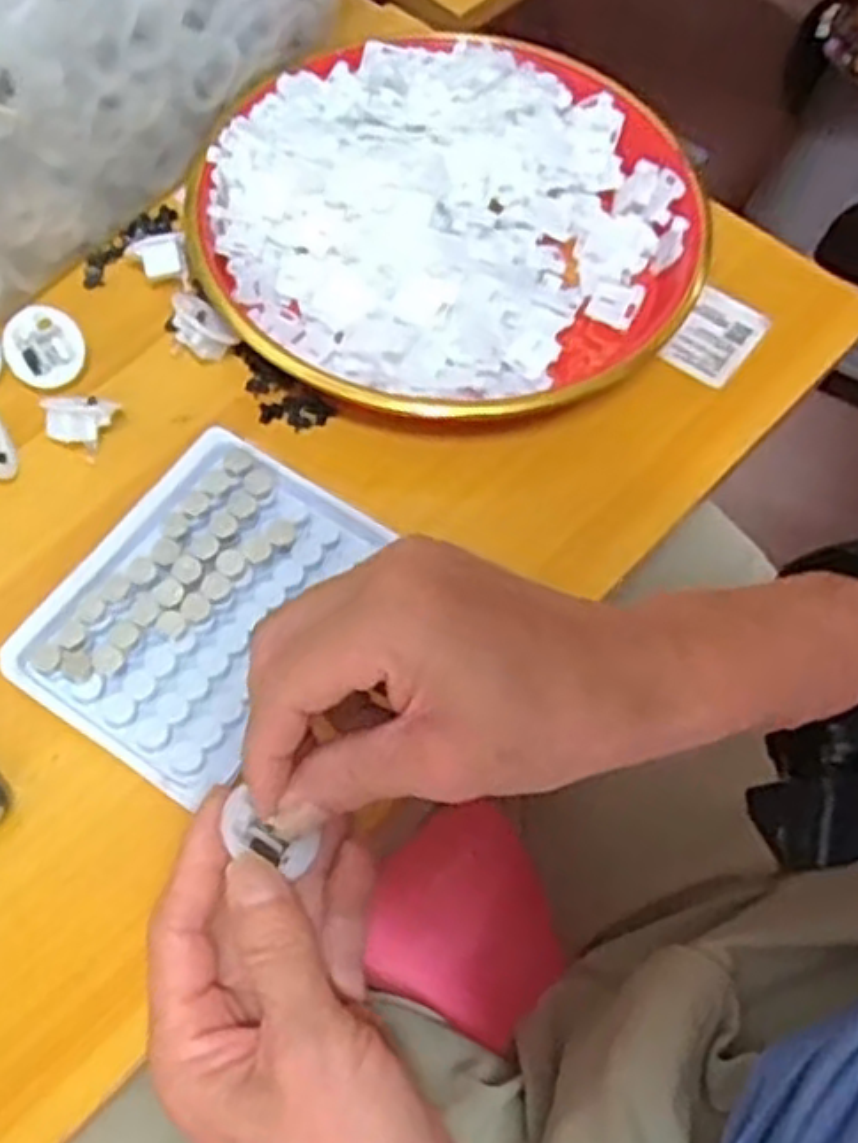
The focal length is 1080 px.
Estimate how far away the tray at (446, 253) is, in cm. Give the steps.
Edges: (187, 227), (707, 227)
Actual span ≈ 23.0 cm
Apparent span = 707 − 187 = 520 px
Distance = focal length × actual span / apparent span = 1080 × 23.0 / 520 = 47.8 cm
